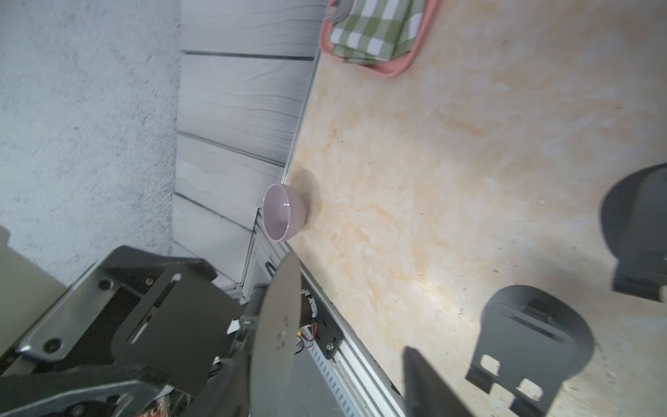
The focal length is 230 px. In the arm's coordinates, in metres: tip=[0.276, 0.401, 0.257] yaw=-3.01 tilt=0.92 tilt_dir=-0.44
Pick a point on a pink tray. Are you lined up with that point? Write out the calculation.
Pink tray: at (390, 68)
Where the gripper would land if it went straight down: (495, 269)
Error right in the picture ≈ -0.130 m
Error up in the picture ≈ 0.256 m
Picture right, in the arm's axes = (cos(yaw), sin(yaw)) = (cos(-3.01), sin(-3.01)) = (-0.991, -0.131)
Picture up, in the arm's axes = (-sin(yaw), cos(yaw)) = (0.131, -0.991)
Move = error right × picture right + error up × picture up = -0.130 × (-0.991, -0.131) + 0.256 × (0.131, -0.991) = (0.162, -0.237) m
Target = tip + move = (0.276, 0.401) + (0.162, -0.237) = (0.438, 0.164) m
Length of the move = √(0.162² + (-0.237)²) = 0.287 m
Lined up (within 0.02 m)? 0.287 ≥ 0.02, so no
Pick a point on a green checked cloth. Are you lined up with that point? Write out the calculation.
Green checked cloth: at (373, 35)
Where the gripper would land if it went straight down: (495, 269)
Error right in the picture ≈ -0.146 m
Error up in the picture ≈ 0.301 m
Picture right, in the arm's axes = (cos(yaw), sin(yaw)) = (cos(-3.01), sin(-3.01)) = (-0.991, -0.131)
Picture up, in the arm's axes = (-sin(yaw), cos(yaw)) = (0.131, -0.991)
Move = error right × picture right + error up × picture up = -0.146 × (-0.991, -0.131) + 0.301 × (0.131, -0.991) = (0.184, -0.279) m
Target = tip + move = (0.276, 0.401) + (0.184, -0.279) = (0.460, 0.122) m
Length of the move = √(0.184² + (-0.279)²) = 0.334 m
Lined up (within 0.02 m)? 0.334 ≥ 0.02, so no
